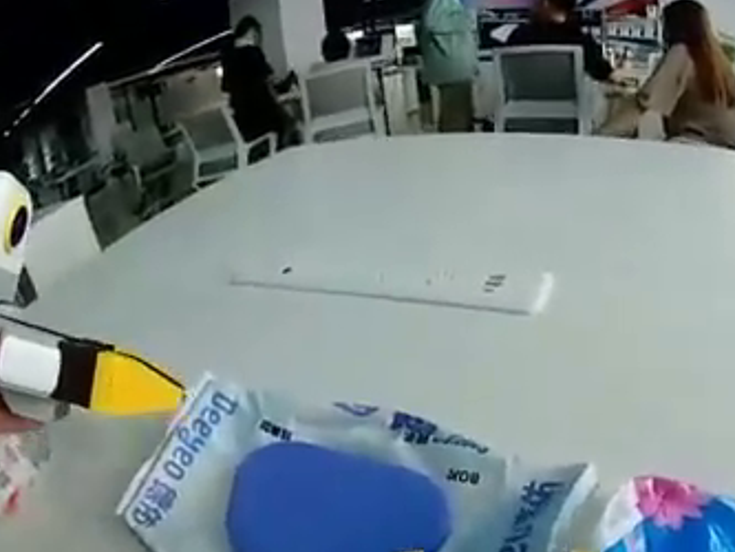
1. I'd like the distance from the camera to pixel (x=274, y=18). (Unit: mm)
4757
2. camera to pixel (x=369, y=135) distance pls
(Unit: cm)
298.8
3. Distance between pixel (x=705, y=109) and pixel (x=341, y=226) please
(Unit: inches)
65.7
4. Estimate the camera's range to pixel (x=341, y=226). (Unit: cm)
52.5
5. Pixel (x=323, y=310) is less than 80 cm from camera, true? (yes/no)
yes
